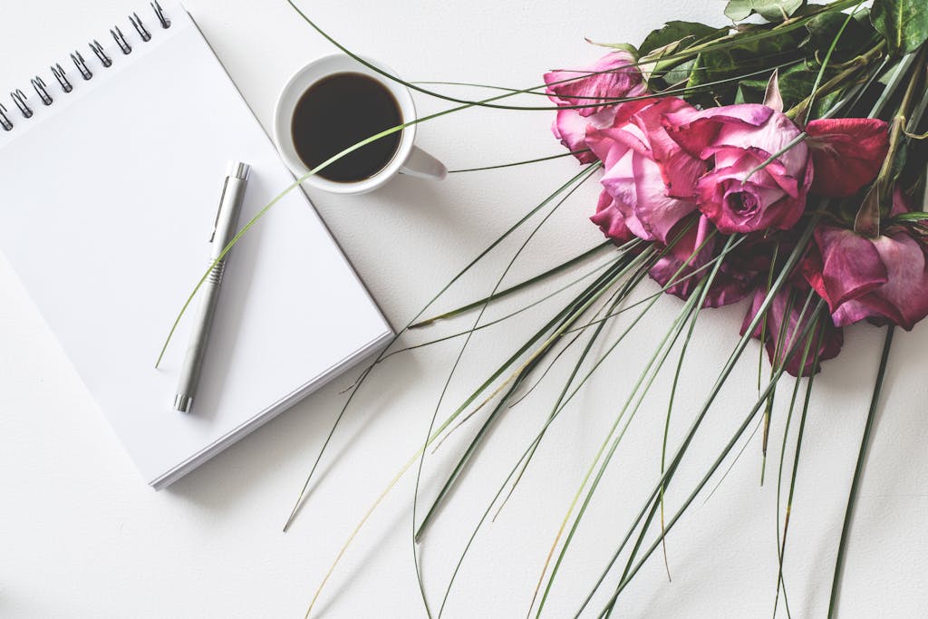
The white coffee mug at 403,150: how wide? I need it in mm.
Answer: Width-wise, the white coffee mug at 403,150 comes in at 73 millimetres.
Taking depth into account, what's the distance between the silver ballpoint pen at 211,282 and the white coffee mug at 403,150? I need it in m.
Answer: The vector from the silver ballpoint pen at 211,282 to the white coffee mug at 403,150 has a length of 0.137 metres.
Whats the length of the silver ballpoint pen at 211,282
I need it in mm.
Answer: At its longest, the silver ballpoint pen at 211,282 measures roughly 144 millimetres.
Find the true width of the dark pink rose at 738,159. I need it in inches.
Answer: In reality, the dark pink rose at 738,159 is 2.6 inches wide.
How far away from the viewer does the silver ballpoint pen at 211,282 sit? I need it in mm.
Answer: The range from the camera to the silver ballpoint pen at 211,282 is 549 millimetres.
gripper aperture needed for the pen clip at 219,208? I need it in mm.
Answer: From the image, the width of the pen clip at 219,208 is estimated at 3 millimetres.
